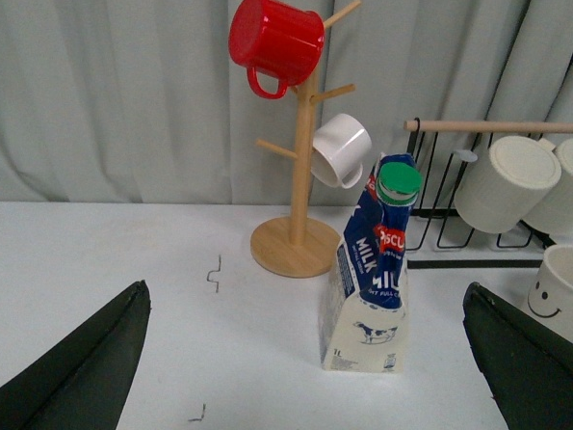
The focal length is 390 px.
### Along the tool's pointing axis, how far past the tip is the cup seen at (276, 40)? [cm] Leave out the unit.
29.0

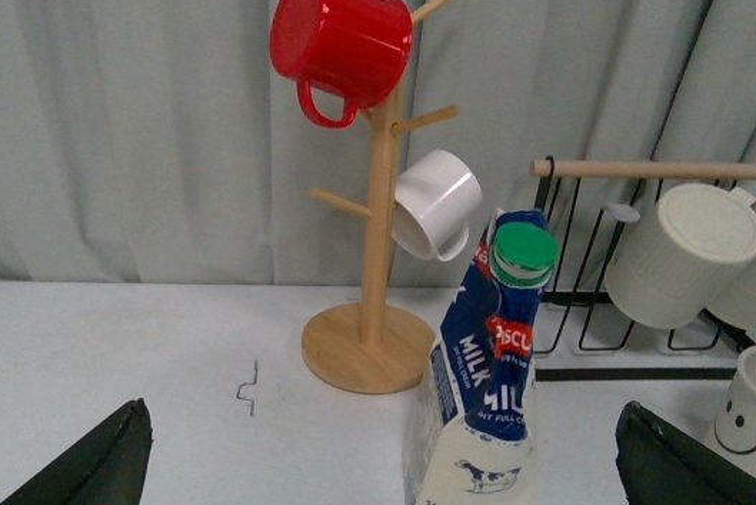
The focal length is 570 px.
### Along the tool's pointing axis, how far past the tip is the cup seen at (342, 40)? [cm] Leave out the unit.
28.9

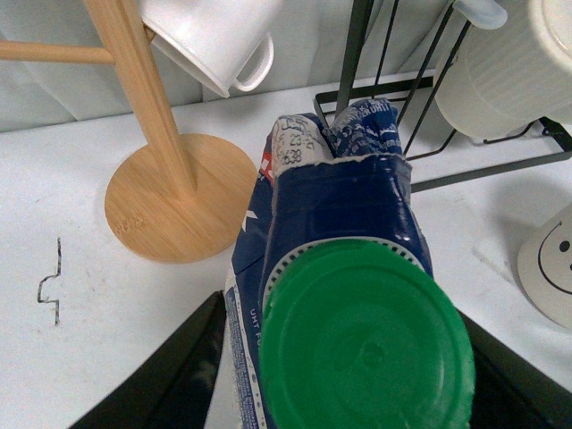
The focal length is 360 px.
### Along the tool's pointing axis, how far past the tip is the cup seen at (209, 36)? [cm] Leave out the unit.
13.0

